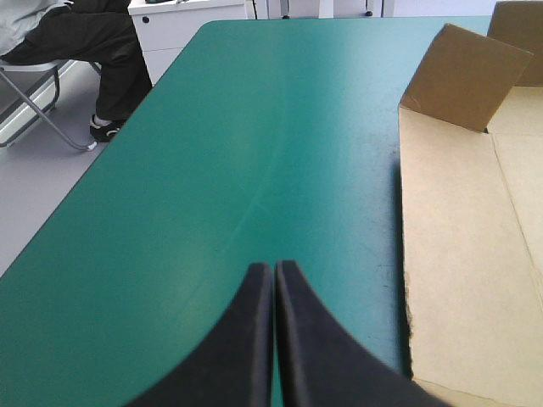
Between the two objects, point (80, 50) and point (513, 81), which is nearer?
point (513, 81)

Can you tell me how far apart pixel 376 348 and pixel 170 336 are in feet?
0.443

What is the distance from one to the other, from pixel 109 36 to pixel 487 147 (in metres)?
1.501

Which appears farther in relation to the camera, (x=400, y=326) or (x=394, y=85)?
(x=394, y=85)

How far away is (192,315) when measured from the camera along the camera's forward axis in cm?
29.4

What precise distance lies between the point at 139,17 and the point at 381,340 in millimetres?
1470

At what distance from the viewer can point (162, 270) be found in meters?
0.327

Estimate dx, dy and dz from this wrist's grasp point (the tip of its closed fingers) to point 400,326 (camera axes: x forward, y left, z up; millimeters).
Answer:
(154, -84, -62)

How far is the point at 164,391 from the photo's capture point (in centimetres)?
6.2

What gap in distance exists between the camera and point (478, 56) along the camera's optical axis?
0.380 m

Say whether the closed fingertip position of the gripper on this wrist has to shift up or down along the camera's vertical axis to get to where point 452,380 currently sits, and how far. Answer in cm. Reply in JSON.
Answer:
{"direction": "down", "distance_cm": 8.3}

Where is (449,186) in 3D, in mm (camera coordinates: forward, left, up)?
(370, -158, -3)

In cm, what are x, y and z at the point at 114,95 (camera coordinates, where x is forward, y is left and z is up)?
(172.3, 62.5, 35.7)

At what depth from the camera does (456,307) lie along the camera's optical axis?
28.1cm

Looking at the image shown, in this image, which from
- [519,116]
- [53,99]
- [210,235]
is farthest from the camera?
[53,99]

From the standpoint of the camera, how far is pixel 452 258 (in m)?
0.311

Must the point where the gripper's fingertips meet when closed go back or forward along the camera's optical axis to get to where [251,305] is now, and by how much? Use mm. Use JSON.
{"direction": "back", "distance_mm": 29}

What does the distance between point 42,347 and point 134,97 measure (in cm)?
159.8

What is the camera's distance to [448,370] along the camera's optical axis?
0.250 metres

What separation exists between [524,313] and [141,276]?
268 mm

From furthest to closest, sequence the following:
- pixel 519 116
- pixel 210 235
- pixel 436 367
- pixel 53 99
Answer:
pixel 53 99 → pixel 519 116 → pixel 210 235 → pixel 436 367

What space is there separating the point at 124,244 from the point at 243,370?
1.008 ft

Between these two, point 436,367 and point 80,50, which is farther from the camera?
point 80,50

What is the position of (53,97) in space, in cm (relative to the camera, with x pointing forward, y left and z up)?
(207.4, 104.9, 41.6)

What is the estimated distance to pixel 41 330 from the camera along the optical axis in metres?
0.296

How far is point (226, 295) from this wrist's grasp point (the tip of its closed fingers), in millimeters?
194

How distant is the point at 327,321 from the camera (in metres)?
0.084
